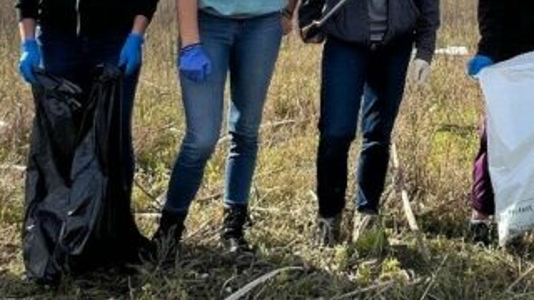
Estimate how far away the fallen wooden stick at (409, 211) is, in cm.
386.7
